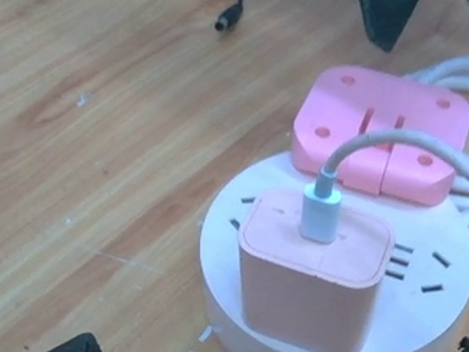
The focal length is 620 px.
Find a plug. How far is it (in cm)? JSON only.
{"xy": [310, 281], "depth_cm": 16.8}
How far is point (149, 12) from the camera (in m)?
0.361
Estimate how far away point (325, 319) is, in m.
0.180
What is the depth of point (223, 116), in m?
0.308
